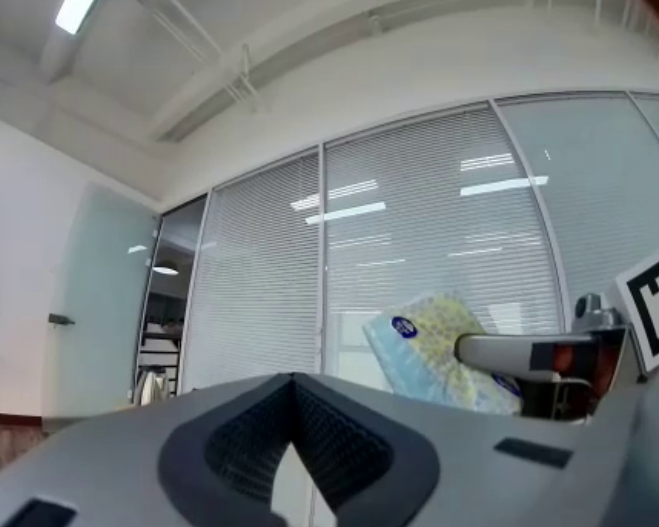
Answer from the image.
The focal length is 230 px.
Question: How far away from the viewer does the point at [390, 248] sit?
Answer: 116cm.

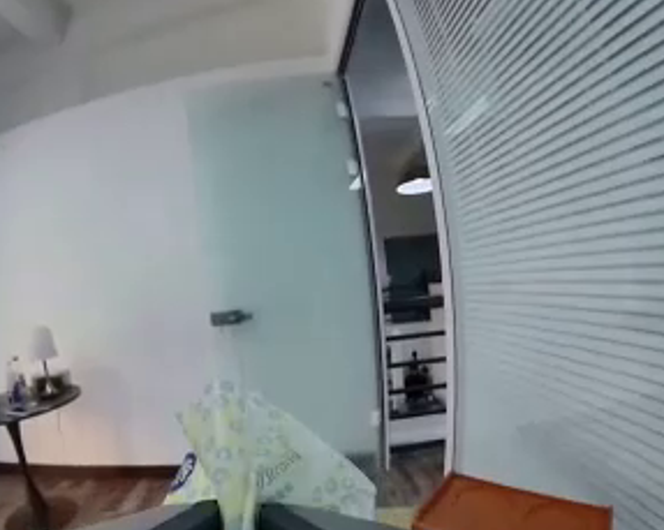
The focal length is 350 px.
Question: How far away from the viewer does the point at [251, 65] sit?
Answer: 194cm.

